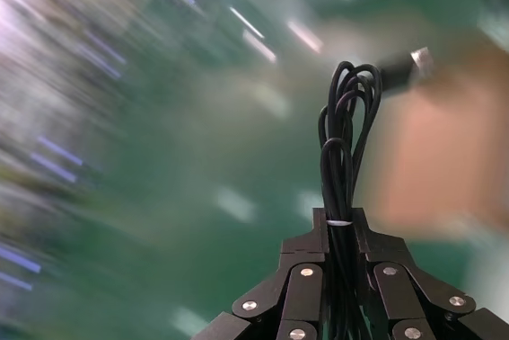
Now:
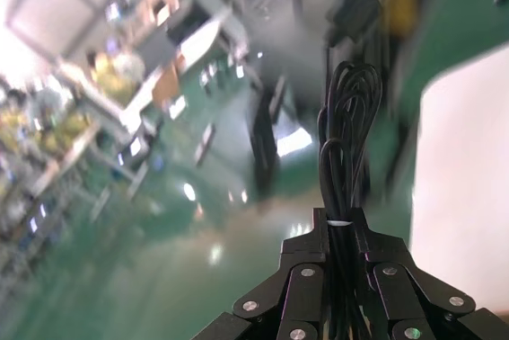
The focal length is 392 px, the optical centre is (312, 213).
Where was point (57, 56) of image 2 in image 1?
out of view
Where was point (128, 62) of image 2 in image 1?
out of view
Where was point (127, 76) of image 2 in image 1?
out of view
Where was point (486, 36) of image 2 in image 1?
out of view
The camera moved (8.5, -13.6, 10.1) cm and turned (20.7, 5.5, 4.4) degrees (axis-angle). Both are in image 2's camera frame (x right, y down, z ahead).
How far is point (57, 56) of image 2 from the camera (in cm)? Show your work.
Same point in image 1: out of view, so can't triangulate
Depth ≈ 401.1 cm
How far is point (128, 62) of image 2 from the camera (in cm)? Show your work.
Same point in image 1: out of view, so can't triangulate
Depth ≈ 387.2 cm
